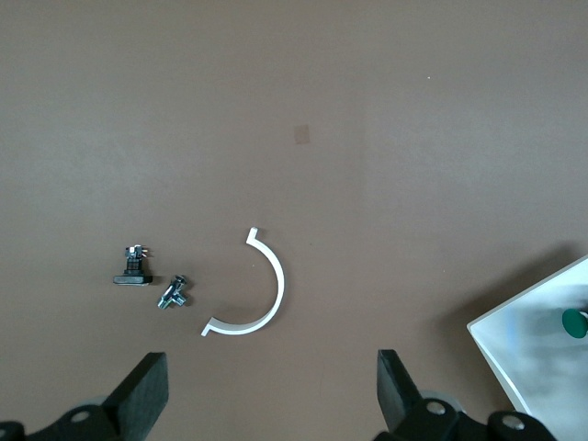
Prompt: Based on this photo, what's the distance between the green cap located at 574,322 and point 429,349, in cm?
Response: 20.3 centimeters

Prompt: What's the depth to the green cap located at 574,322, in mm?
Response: 490 millimeters

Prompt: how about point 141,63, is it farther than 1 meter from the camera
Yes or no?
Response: No

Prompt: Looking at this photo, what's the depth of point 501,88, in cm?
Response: 54.5 centimeters

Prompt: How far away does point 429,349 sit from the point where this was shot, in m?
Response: 0.579 meters

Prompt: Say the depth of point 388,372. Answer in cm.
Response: 13.0 centimeters

